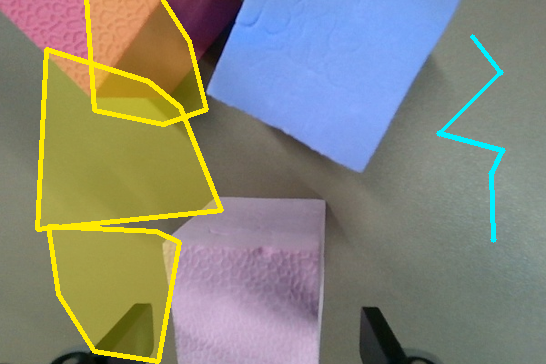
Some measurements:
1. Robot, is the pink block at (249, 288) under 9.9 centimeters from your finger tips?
Yep.
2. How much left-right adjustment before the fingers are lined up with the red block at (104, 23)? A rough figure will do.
From here, 5 centimeters left.
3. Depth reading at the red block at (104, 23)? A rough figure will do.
It's roughly 12 centimeters from the lens.
